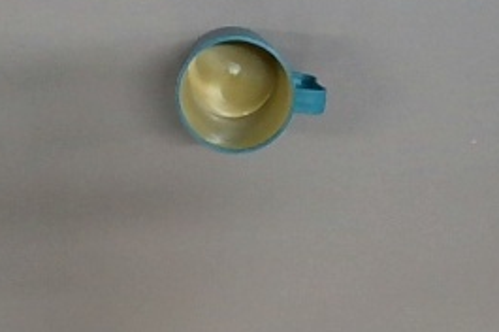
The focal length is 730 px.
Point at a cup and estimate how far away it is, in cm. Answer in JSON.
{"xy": [241, 93], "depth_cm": 59.2}
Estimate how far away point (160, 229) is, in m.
0.63
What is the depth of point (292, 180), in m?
0.62
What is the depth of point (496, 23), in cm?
58.3
